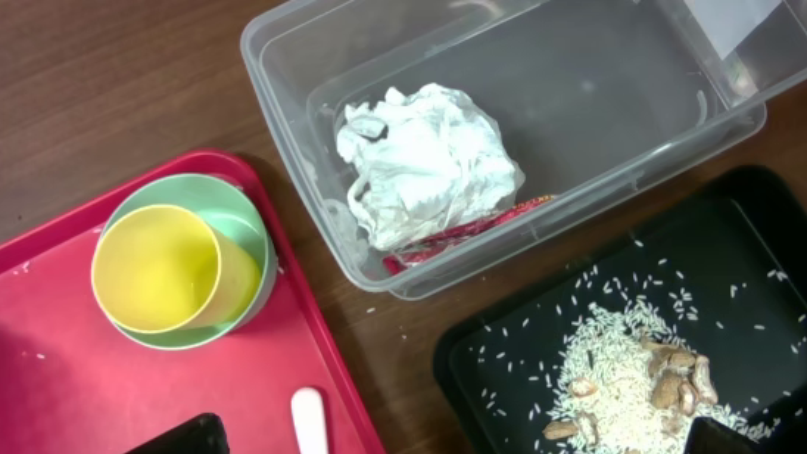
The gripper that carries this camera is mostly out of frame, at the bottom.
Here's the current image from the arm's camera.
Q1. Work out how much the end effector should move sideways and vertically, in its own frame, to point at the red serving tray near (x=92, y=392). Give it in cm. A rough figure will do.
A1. 27 left, then 16 down

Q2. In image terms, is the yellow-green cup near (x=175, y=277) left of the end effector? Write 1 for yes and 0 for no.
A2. 1

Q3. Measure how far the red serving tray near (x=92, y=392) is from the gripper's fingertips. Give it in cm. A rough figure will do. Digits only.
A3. 37

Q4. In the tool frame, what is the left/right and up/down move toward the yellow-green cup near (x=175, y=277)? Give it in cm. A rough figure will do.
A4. 19 left, then 7 down

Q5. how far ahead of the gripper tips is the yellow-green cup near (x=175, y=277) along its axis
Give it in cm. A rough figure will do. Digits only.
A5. 22

